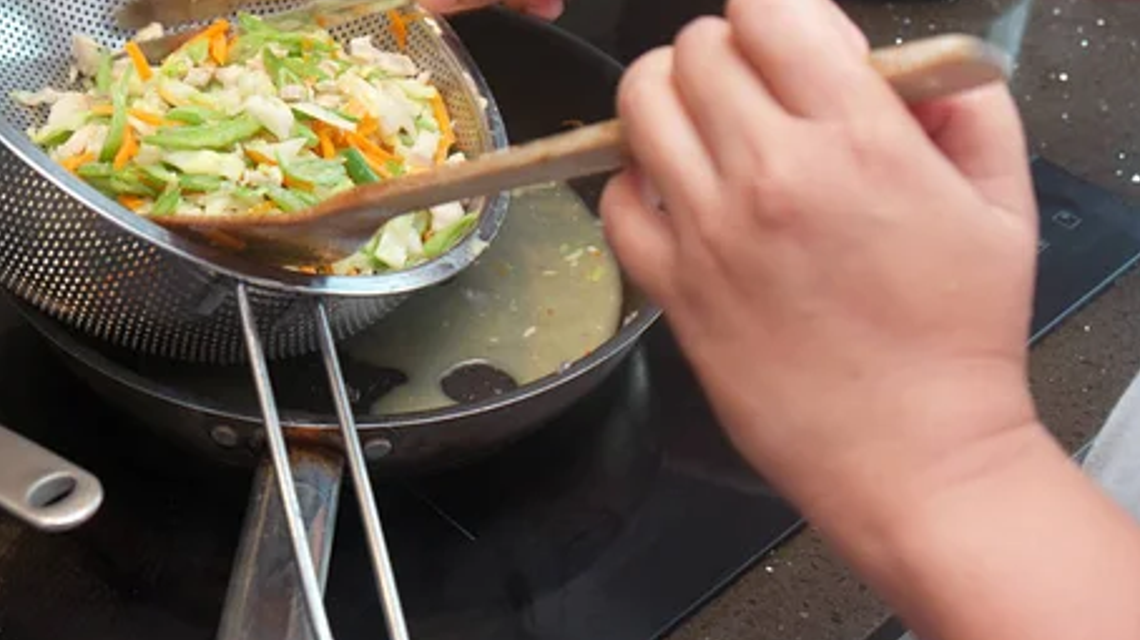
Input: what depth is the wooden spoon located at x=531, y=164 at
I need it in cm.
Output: Around 70.8 centimetres
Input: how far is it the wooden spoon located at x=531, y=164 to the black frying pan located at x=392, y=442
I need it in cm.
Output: Around 17.9 centimetres
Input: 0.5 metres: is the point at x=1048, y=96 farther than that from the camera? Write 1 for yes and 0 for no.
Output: 1
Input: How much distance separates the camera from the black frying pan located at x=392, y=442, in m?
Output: Around 0.853 metres
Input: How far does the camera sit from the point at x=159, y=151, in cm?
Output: Around 95.2 centimetres
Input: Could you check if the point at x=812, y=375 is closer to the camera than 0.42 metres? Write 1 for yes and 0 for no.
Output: 0
